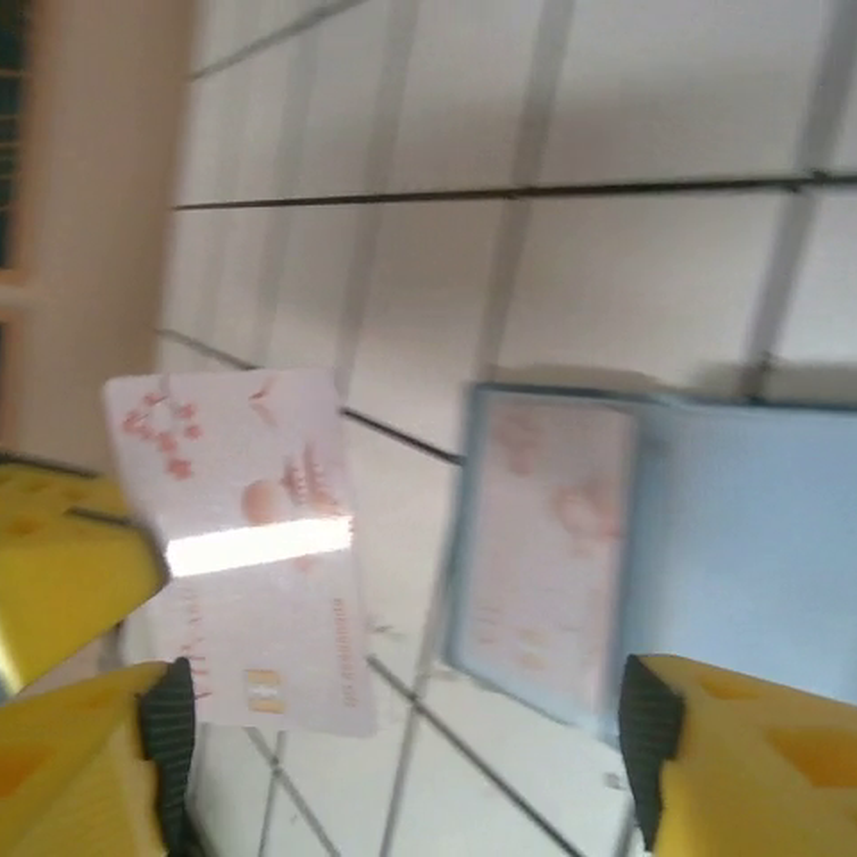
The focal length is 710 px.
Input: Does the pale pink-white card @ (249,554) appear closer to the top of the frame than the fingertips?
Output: Yes.
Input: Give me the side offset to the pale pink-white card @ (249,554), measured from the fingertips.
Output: 33 millimetres to the left, more or less.
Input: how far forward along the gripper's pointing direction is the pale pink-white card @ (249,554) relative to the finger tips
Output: About 58 millimetres along the axis.
